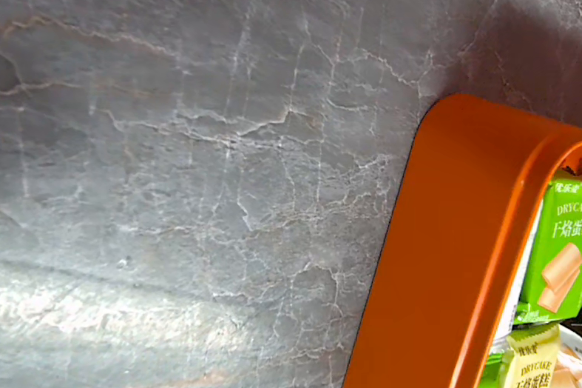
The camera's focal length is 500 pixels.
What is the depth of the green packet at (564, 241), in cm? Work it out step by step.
Physical size ≈ 6.9 cm
Edge pixels: (545, 322), (580, 175)
Size in the image = sqrt((580 - 545)^2 + (322 - 175)^2) = 151 px
Distance = focal length * physical size / size in the image = 500 * 6.9 / 151 = 22.8 cm
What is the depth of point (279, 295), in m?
0.19
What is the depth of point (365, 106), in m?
0.19
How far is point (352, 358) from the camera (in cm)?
22.0
